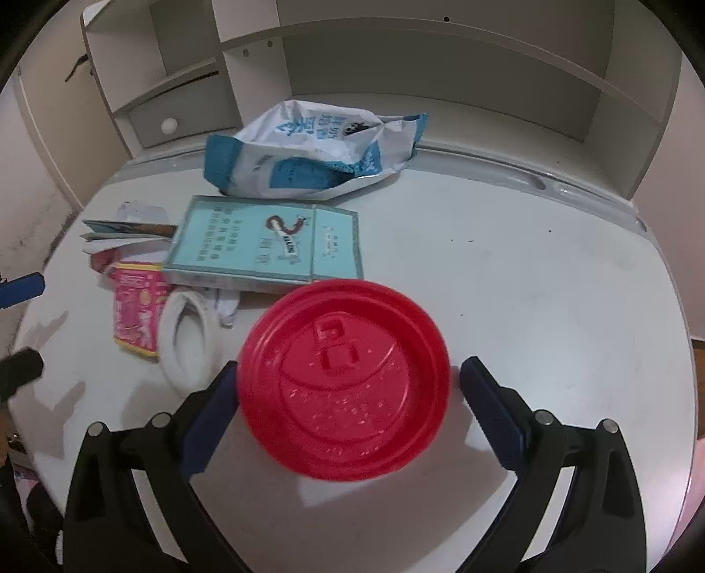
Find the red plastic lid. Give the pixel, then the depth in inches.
[345, 392], 3.9 inches
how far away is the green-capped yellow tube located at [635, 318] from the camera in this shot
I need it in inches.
There isn't a green-capped yellow tube in this view.
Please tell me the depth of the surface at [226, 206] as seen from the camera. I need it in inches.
5.2 inches
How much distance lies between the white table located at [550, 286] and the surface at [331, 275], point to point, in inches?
5.1 inches
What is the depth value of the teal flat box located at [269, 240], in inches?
5.0 inches
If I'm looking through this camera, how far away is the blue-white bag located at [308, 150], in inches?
4.8 inches
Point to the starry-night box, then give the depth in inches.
I can't find the starry-night box in this picture.
